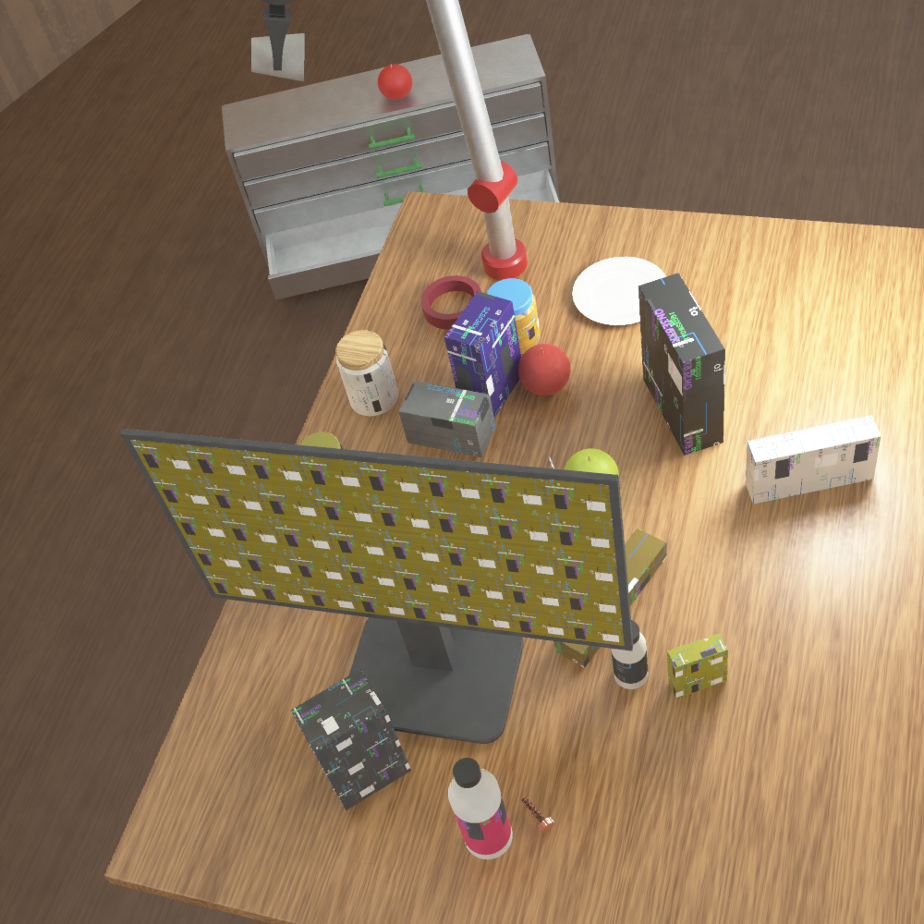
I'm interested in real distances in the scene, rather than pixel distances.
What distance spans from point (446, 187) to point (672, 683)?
164.9cm

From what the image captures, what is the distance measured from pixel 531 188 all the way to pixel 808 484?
147.7 centimetres

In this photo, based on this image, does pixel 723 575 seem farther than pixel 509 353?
No

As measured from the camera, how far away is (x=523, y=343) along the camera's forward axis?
1994 mm

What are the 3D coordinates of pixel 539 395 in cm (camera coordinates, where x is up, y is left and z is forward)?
(10.1, -11.6, 194.0)

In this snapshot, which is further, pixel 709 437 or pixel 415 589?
pixel 709 437

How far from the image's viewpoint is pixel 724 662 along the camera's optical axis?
1.584 m

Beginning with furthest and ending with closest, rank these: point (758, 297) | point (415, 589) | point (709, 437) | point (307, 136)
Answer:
point (307, 136)
point (758, 297)
point (709, 437)
point (415, 589)

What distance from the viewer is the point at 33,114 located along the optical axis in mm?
3715

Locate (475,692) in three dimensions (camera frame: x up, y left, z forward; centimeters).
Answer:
(-29.7, -1.7, 165.4)

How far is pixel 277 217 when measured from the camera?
9.634 ft

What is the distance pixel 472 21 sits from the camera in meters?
3.675

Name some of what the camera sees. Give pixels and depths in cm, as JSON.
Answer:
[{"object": "jar", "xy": [367, 372], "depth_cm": 190.3}, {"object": "bottle", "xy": [480, 809], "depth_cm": 142.2}]

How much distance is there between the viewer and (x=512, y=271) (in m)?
2.109

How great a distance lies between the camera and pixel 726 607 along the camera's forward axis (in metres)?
1.688

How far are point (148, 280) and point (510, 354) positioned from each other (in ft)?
5.103

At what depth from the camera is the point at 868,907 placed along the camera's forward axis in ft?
4.688

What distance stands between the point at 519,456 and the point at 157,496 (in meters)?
0.606
